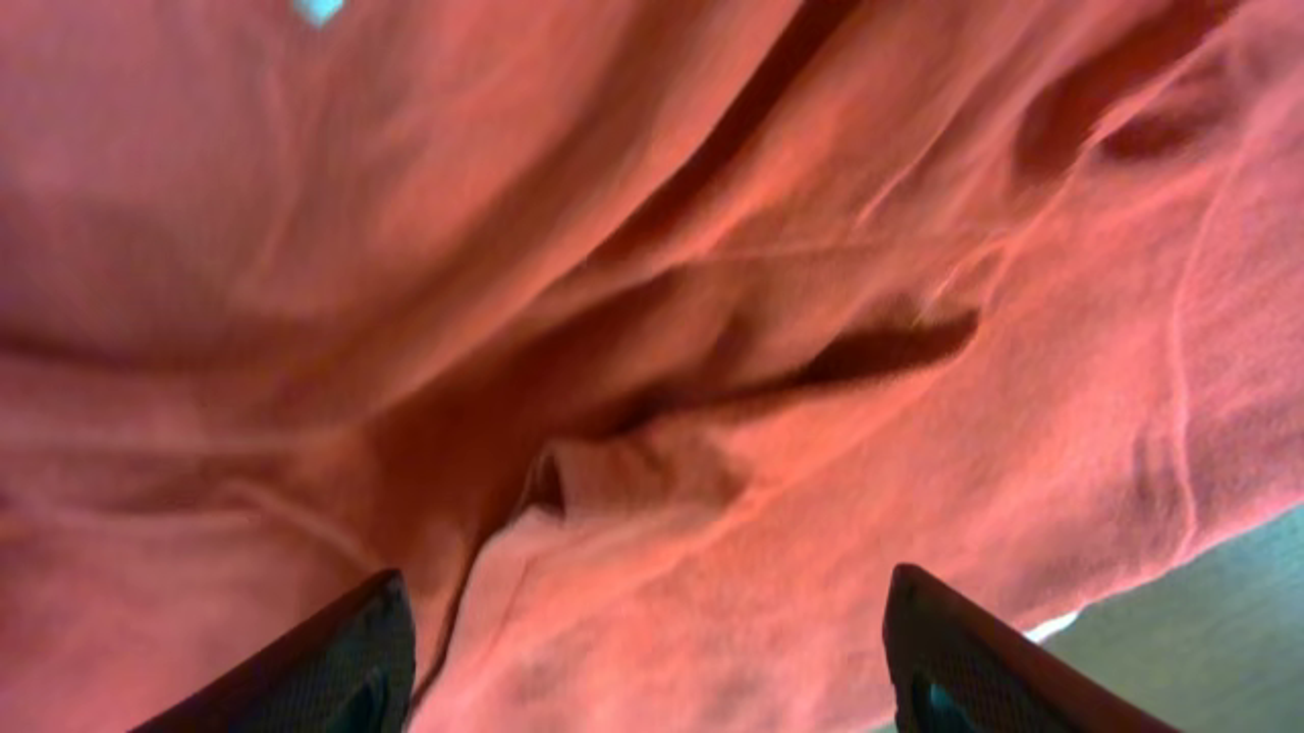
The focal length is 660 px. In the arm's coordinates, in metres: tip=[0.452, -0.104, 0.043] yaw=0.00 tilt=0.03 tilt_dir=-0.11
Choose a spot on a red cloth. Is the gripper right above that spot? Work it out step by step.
Red cloth: pixel (730, 298)
Spot straight below the gripper: (643, 452)
Error right in the image ≈ 0.017 m
Error up in the image ≈ 0.029 m
Image right, in the arm's axes = (cos(yaw), sin(yaw)) = (cos(0.00), sin(0.00)) = (1.000, 0.000)
Image up, in the arm's axes = (-sin(yaw), cos(yaw)) = (0.000, 1.000)
Move = error right · image right + error up · image up = 0.017 · (1.000, 0.000) + 0.029 · (0.000, 1.000) = (0.017, 0.029) m
Target = tip + move = (0.452, -0.104) + (0.017, 0.029) = (0.469, -0.075) m
Distance to move = √(0.017² + 0.029²) = 0.034 m
Lined up (within 0.02 m)? 0.034 ≥ 0.02, so no
